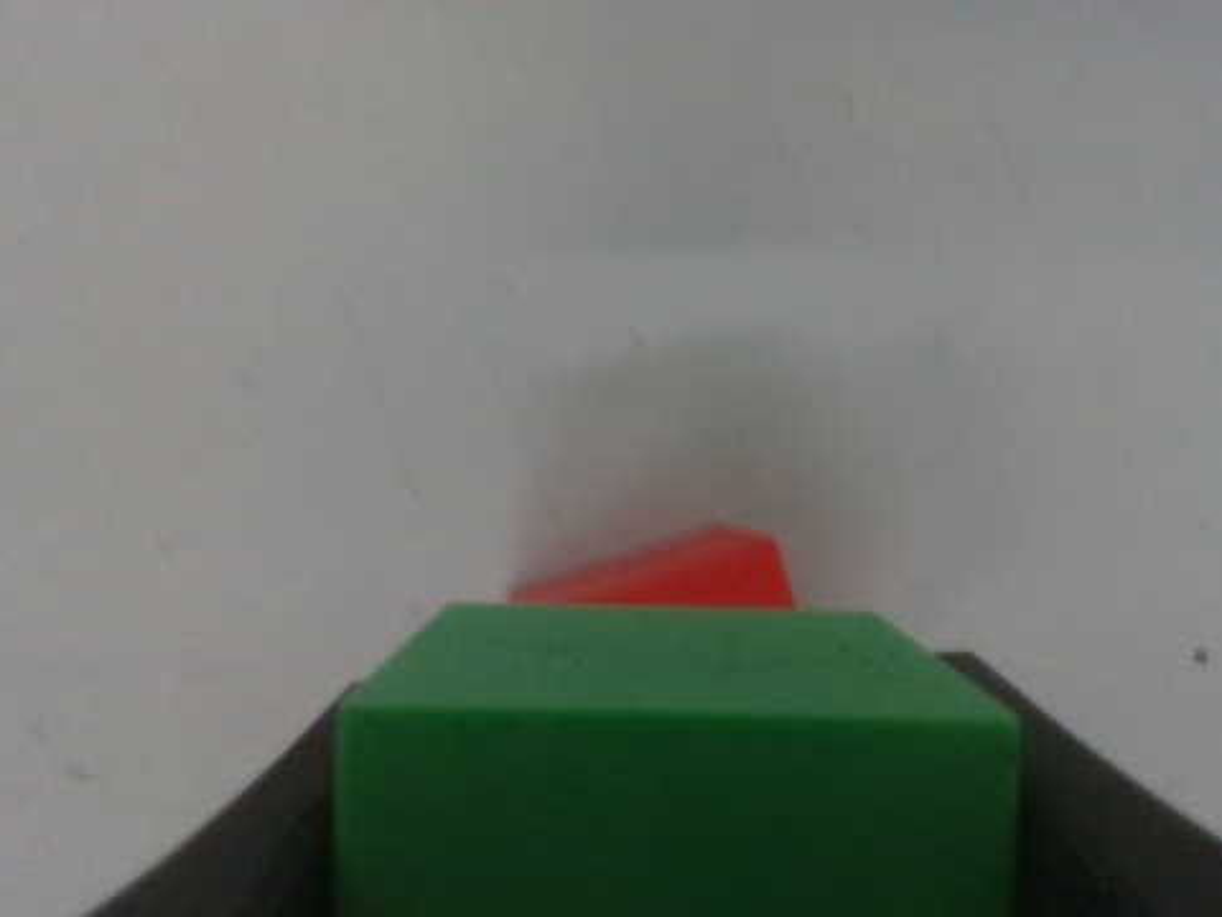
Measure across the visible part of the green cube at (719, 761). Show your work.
Physical size ≈ 5.5 cm
Edges: (337, 761), (1017, 761)
Size in pixels = 1017 − 337 = 680 px
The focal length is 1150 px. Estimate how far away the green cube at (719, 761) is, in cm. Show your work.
Distance = focal length × physical size / size in pixels = 1150 × 5.5 / 680 = 9.3 cm
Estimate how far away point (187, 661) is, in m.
0.24
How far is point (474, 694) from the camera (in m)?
0.10
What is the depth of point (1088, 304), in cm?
27.7
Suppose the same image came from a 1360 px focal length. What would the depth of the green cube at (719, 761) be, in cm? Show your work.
Distance = focal length × physical size / size in pixels = 1360 × 5.5 / 680 = 11.0 cm
